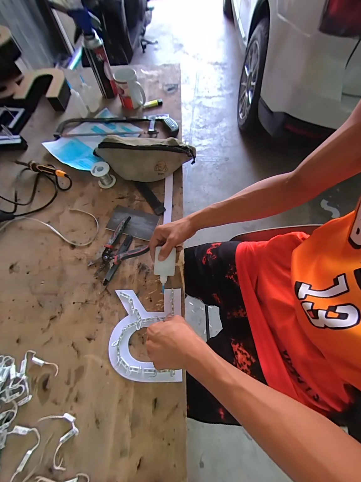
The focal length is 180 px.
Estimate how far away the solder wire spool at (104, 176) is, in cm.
55.4
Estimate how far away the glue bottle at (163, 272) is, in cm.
43.0
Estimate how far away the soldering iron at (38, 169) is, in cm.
58.4
